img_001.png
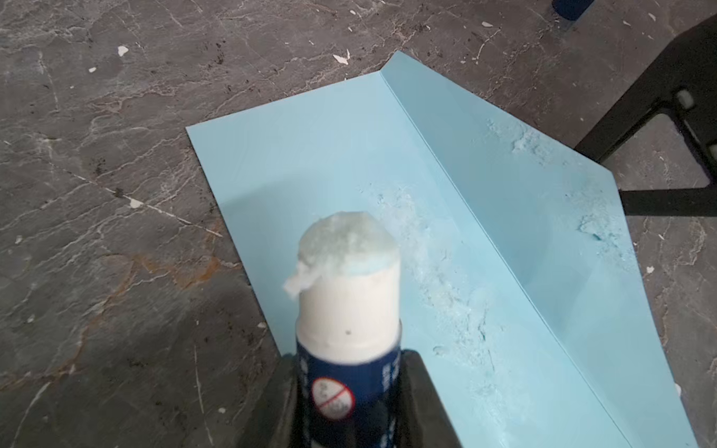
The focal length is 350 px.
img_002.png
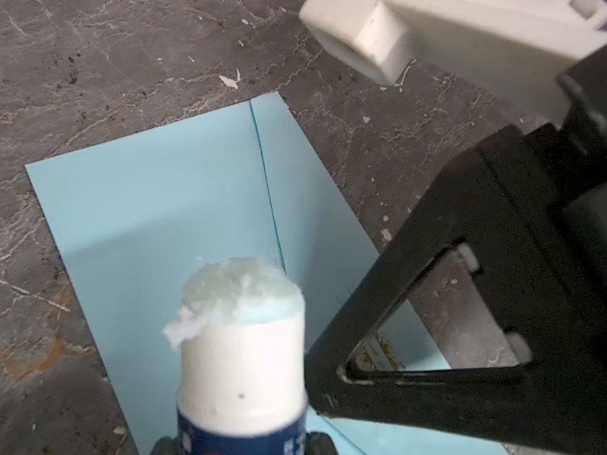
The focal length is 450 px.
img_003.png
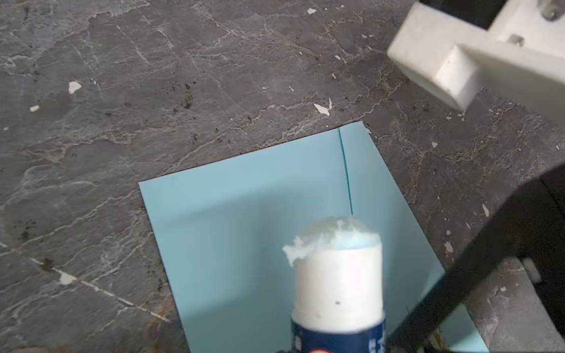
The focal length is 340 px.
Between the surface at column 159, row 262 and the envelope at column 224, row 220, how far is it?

2.7 cm

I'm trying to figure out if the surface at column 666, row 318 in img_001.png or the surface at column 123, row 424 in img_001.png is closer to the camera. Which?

the surface at column 123, row 424 in img_001.png

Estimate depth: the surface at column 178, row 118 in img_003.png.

16.4 cm

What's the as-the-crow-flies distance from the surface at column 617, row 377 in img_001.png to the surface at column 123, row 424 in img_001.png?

19.0 cm

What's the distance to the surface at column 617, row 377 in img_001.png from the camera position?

16.3 cm

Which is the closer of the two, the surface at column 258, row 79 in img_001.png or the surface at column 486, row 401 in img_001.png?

the surface at column 486, row 401 in img_001.png

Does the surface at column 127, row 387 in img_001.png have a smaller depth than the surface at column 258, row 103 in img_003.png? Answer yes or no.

yes

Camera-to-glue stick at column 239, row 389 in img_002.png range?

6.8 cm

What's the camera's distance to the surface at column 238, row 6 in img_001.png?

19.1 cm

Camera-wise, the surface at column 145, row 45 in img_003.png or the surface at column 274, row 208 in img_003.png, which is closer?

the surface at column 274, row 208 in img_003.png

